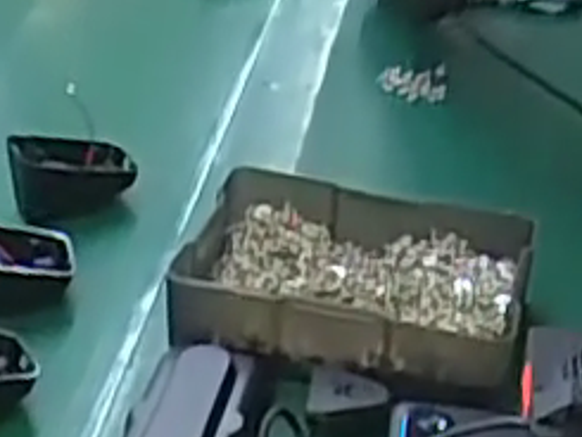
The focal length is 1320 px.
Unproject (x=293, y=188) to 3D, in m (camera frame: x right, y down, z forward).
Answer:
(0.001, -0.015, 0.687)

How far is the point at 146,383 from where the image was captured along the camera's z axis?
1.888ft

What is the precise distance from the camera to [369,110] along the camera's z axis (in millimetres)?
895

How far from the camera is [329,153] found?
33.29 inches

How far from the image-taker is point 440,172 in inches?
33.62

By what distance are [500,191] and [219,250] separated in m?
0.251

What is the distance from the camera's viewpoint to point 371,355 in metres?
0.588

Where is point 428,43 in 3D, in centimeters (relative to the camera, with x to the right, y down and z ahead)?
(9.5, -12.0, 92.0)

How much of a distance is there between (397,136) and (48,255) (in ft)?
0.922

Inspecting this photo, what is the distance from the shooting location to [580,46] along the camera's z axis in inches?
41.27

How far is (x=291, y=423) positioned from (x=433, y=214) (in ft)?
0.552

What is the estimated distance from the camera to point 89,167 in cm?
75.1

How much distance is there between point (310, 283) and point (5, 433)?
16.8cm

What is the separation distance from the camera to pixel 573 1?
1.036m

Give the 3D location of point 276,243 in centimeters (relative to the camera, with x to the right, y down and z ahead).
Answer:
(-0.7, 1.3, 67.8)

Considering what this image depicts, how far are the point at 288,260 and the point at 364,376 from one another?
0.105 metres

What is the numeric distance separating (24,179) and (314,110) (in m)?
0.223

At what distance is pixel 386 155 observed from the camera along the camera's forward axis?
86.3 centimetres
